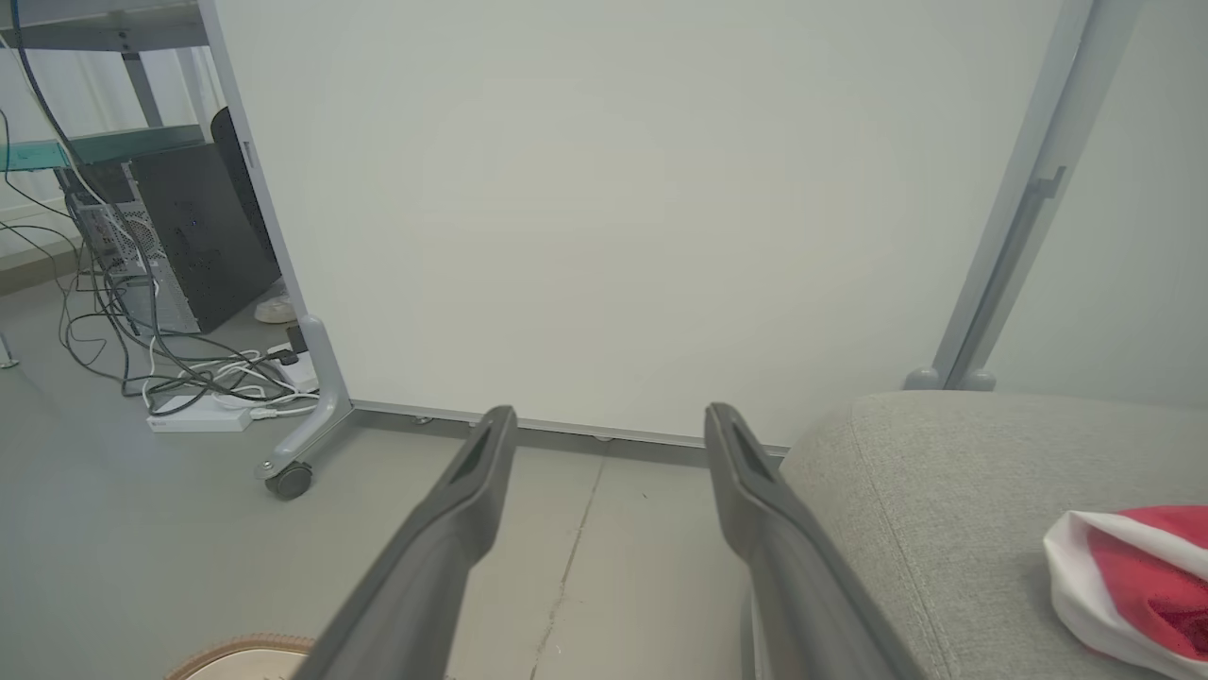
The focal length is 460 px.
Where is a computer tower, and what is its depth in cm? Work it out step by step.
Location: (170, 187)
Edge pixels: (145, 154), (205, 332)
Size in the image = √((205 - 145)² + (332 - 154)²) = 188 px
True size ≈ 44.2 cm
Distance from the camera = focal length · true size / size in the image = 460 · 44.2 / 188 = 108.1 cm
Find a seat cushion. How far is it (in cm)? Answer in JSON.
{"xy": [937, 475], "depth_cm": 28.0}
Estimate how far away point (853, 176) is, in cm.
51.8
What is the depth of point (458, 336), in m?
0.708
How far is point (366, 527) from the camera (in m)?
0.656
